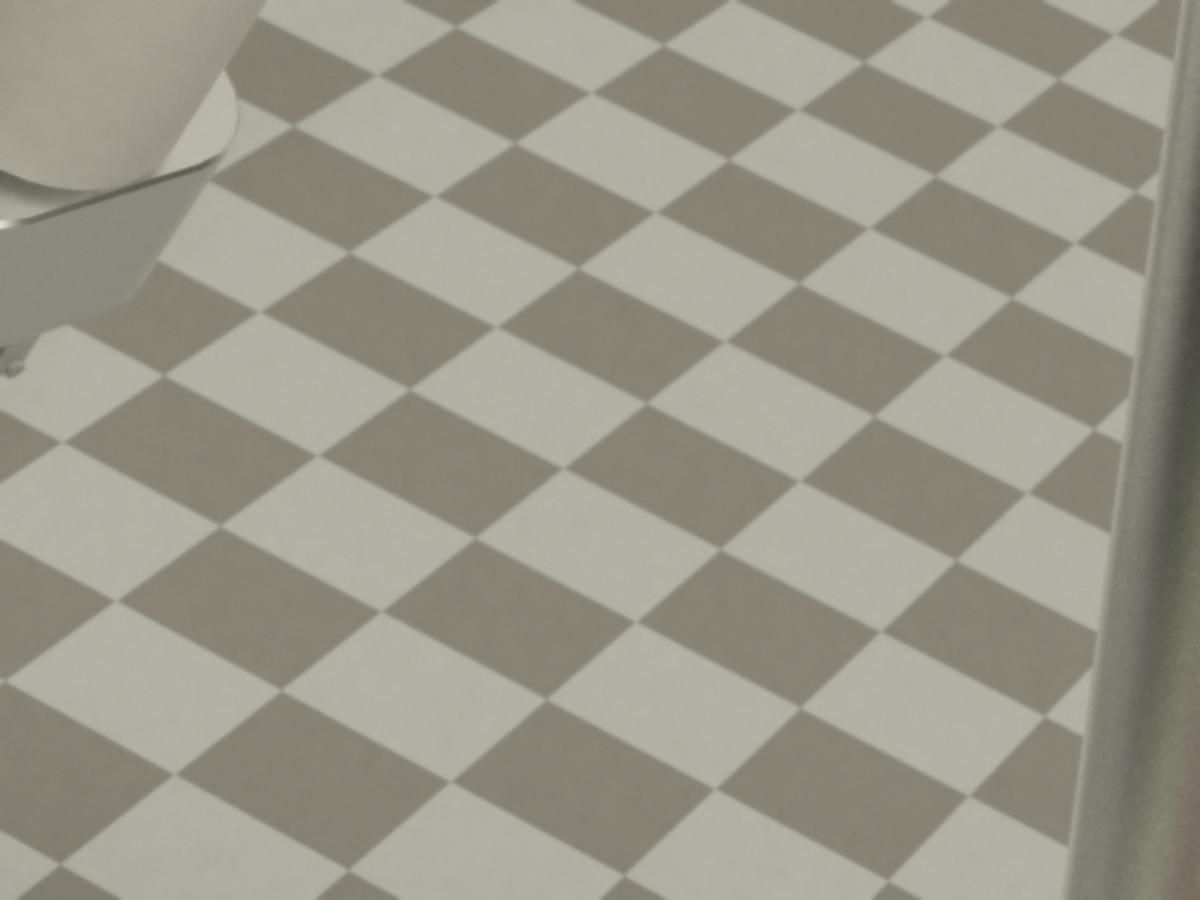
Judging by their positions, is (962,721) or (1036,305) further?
(1036,305)

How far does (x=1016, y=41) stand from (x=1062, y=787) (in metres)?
0.43

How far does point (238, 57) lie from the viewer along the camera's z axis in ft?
4.86

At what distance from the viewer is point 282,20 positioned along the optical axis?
150.8 centimetres

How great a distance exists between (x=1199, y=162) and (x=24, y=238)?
0.880ft

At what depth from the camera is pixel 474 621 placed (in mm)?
1258

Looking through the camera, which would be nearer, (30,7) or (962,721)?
(30,7)

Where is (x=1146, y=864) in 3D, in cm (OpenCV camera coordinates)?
(8.4, 6.4, 75.7)

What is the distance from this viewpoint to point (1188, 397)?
28.75 inches

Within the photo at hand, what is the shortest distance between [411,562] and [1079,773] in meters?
0.51

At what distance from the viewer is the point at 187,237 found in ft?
4.54

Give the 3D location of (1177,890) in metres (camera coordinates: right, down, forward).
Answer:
(0.089, 0.068, 0.755)

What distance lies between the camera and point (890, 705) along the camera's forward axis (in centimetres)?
127.4

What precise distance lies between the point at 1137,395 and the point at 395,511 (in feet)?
1.85

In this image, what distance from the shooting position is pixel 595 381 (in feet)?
4.51

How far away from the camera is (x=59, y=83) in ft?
2.89

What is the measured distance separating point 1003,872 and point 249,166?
342 millimetres

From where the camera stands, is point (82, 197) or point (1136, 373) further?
point (82, 197)

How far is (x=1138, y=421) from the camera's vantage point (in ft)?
2.44

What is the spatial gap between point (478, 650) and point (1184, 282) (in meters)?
0.54

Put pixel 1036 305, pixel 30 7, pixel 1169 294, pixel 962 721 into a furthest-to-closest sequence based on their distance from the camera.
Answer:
pixel 1036 305 → pixel 962 721 → pixel 30 7 → pixel 1169 294

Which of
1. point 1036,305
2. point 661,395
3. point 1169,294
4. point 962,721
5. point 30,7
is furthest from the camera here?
point 1036,305

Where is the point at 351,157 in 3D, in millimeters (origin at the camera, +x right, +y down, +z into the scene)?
(-73, -86, 1446)
